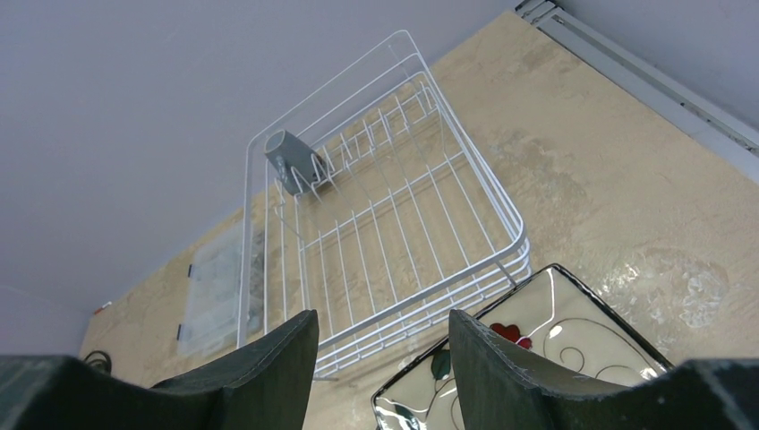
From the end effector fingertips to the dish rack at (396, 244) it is 36.2 cm.
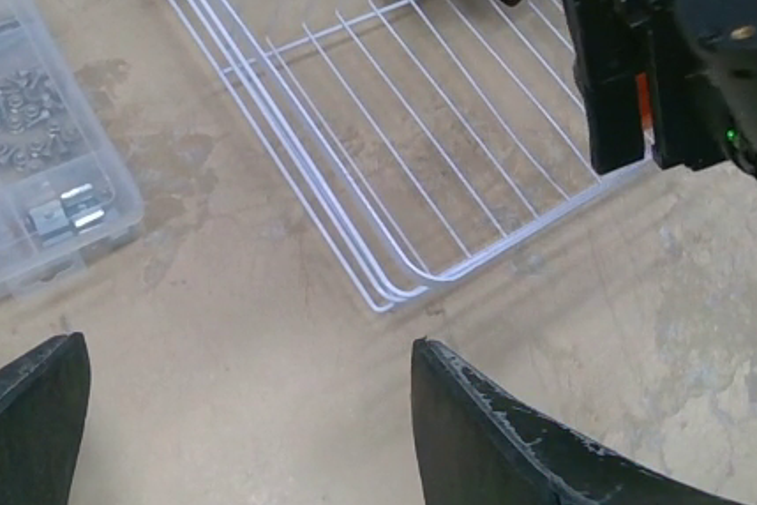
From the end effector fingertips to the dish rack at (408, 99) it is 43.9 cm.
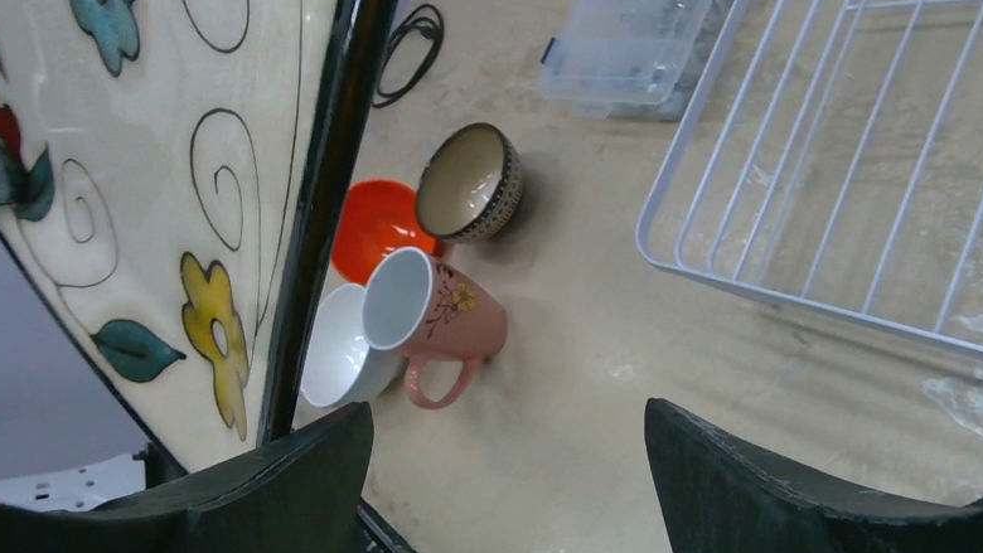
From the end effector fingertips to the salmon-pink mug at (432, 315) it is 24.7 cm.
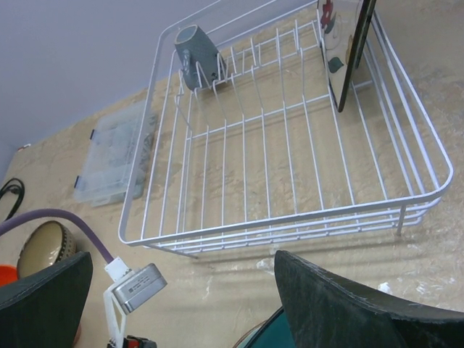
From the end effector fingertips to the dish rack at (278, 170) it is 30.9 cm.
